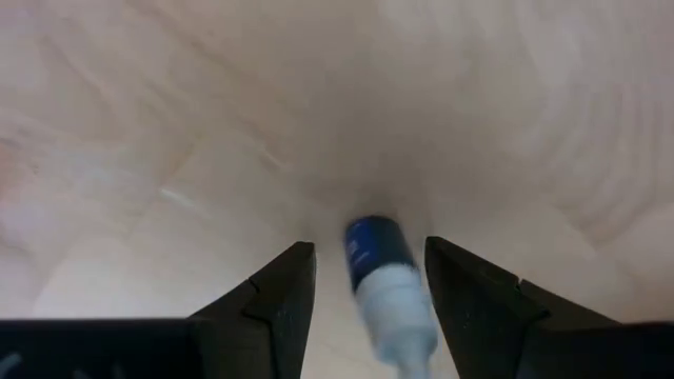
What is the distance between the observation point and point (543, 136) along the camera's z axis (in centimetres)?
9.7

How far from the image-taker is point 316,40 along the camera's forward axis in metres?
0.081

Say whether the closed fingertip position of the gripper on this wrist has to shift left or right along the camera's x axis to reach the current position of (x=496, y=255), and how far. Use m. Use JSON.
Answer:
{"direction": "right", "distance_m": 0.044}

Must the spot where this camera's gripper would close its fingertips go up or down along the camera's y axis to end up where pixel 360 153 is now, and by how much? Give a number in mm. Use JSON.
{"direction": "up", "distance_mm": 29}

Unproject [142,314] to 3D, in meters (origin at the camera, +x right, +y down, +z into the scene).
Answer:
(-0.068, 0.043, 0.117)

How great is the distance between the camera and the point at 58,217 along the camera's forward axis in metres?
0.098

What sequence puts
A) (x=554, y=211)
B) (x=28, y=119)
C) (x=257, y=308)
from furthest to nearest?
1. (x=554, y=211)
2. (x=28, y=119)
3. (x=257, y=308)

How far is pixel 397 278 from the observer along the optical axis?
0.086 m

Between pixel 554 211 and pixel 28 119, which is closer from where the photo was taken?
pixel 28 119

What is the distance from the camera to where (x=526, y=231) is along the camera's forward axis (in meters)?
0.112

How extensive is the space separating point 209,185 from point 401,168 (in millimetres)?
55

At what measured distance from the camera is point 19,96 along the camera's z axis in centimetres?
8.2

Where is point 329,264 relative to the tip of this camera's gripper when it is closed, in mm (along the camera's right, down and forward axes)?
(-13, 6, 3)

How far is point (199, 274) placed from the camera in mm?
110

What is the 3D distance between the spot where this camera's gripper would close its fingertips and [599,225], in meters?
0.078

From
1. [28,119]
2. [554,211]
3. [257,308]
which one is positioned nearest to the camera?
[257,308]

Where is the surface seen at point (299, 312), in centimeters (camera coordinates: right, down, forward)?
(-0.9, 2.8, 7.9)

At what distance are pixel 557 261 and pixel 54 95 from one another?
0.521 feet

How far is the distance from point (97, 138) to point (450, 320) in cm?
10.3

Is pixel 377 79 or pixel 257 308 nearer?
pixel 257 308

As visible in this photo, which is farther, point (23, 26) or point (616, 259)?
point (616, 259)

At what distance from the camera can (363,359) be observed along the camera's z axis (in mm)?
136

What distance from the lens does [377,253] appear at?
9.2cm

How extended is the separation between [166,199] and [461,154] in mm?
85

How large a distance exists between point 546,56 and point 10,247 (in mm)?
160

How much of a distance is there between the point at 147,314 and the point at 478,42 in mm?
132

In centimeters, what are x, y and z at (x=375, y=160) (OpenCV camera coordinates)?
(1.1, -0.9, 9.6)
